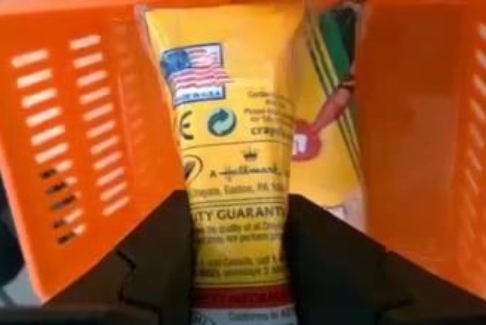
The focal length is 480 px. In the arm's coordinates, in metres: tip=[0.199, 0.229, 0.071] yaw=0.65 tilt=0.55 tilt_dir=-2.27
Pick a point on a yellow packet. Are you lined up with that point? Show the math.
Yellow packet: pixel (236, 177)
Where the gripper would land: (322, 103)
Error right in the picture ≈ 0.007 m (measured in the arm's xy plane; from this camera angle, the point appears left of the landing spot)
Error up in the picture ≈ 0.019 m (measured in the arm's xy plane; from this camera angle, the point appears below the landing spot)
Picture right, in the arm's axes = (cos(yaw), sin(yaw)) = (cos(0.65), sin(0.65)) = (0.796, 0.605)
Picture up, in the arm's axes = (-sin(yaw), cos(yaw)) = (-0.605, 0.796)
Move = error right × picture right + error up × picture up = 0.007 × (0.796, 0.605) + 0.019 × (-0.605, 0.796) = (-0.006, 0.019) m
Goal = tip + move = (0.199, 0.229) + (-0.006, 0.019) = (0.193, 0.248) m
Length of the move = √((-0.006)² + 0.019²) = 0.01992 m
Lined up (within 0.02 m)? 0.01992 < 0.02, so yes
